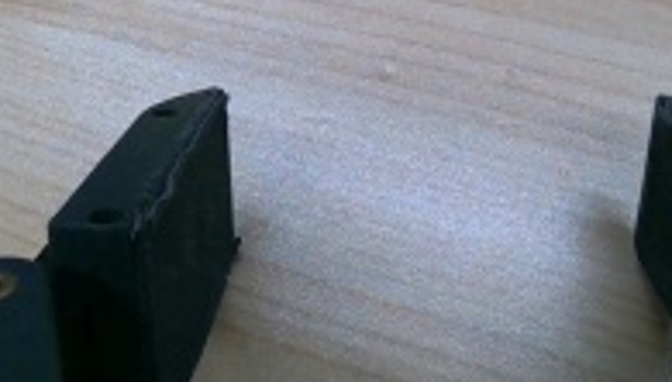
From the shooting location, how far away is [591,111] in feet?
0.38

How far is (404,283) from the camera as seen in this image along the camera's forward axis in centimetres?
10.6

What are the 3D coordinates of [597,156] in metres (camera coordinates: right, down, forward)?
(0.040, -0.005, 0.113)

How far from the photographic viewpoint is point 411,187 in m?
0.11

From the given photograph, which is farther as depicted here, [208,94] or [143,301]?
[208,94]

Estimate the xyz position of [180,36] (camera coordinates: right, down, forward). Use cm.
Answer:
(-2.6, -2.6, 12.5)

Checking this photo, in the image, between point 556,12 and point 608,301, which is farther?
point 556,12

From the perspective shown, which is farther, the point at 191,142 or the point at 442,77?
the point at 442,77

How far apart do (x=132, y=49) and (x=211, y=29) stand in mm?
13

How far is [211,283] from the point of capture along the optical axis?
0.285 ft

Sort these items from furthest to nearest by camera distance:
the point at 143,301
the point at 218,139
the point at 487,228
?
the point at 487,228
the point at 218,139
the point at 143,301

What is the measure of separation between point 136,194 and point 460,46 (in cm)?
7.0

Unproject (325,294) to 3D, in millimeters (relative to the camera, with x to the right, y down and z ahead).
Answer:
(-1, 14, 106)

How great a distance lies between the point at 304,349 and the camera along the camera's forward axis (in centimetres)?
10.3

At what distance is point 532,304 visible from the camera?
10.4 centimetres

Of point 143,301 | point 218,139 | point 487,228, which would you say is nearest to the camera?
point 143,301

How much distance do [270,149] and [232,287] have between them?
22 mm

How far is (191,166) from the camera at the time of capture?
0.259 ft

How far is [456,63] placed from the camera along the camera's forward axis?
0.12 m

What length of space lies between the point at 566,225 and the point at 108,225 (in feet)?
0.23

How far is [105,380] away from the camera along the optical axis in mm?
71

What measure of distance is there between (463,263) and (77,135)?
0.204 feet
